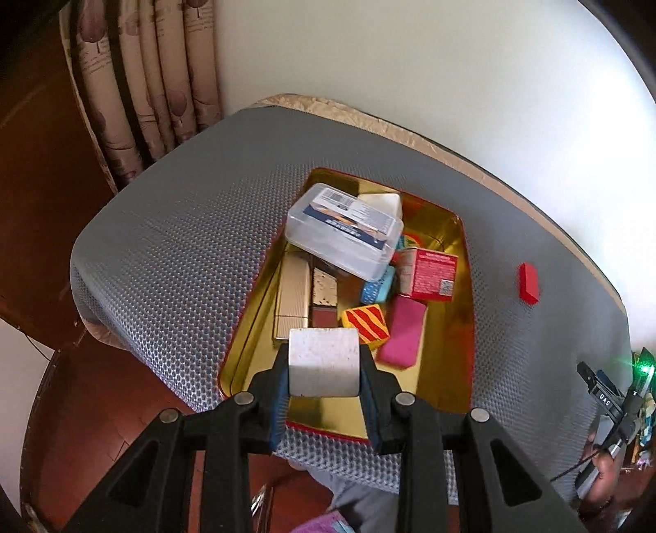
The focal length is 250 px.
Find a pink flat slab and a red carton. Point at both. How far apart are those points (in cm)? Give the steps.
Pink flat slab: pixel (402, 334), depth ≈ 21.2 cm
Red carton: pixel (429, 275), depth ≈ 20.5 cm
Offset across the image ≈ 5.7 cm
Depth offset = 21.2 − 20.5 = 0.7 cm
Total distance = √(offset across the image² + depth offset²) = √(5.7² + 0.7²) = 5.7 cm
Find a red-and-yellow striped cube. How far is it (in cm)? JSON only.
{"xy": [366, 326], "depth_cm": 19.2}
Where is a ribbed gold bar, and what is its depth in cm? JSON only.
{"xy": [292, 301], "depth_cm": 20.6}
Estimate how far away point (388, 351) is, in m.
0.205
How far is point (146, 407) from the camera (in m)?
0.656
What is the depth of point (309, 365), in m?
0.107
